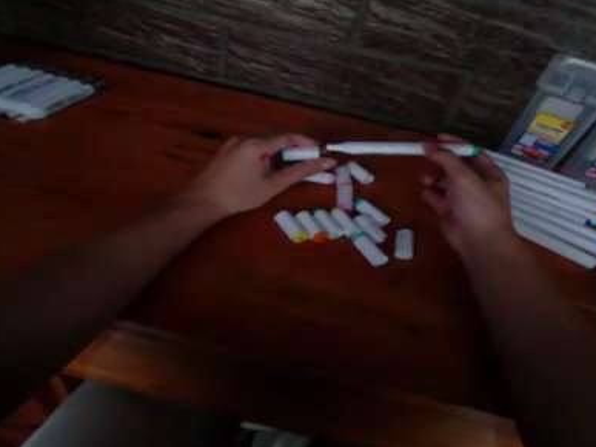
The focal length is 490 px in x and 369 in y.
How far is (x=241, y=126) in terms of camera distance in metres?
0.55

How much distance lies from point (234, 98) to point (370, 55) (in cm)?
18.7

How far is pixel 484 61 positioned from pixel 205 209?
0.37 metres

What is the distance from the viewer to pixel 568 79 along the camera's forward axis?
42.8 cm

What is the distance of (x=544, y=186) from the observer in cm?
50.0

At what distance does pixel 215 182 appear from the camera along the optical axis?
39.2 centimetres

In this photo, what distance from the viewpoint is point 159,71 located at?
64.4 cm

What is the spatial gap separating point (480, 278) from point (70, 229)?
1.013 ft

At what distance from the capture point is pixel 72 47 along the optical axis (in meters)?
0.65

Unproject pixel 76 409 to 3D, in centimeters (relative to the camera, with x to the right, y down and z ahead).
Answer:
(-18.1, 19.9, 48.5)

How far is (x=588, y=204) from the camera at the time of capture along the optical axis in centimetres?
48.9

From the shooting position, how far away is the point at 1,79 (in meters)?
0.53

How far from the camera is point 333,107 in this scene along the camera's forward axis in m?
0.62

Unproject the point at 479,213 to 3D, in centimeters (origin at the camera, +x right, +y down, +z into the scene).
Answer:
(14.0, -1.1, 36.9)

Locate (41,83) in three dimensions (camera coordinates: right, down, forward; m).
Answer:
(-0.278, -0.205, 0.537)
